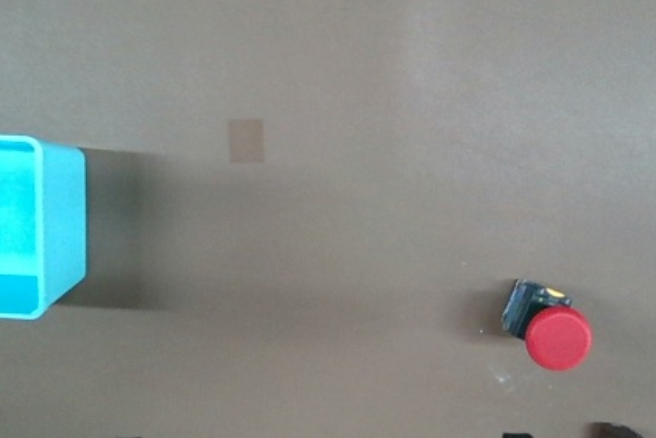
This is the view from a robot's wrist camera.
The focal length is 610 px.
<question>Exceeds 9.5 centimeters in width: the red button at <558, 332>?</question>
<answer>no</answer>
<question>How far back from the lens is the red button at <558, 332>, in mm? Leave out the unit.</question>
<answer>352</answer>
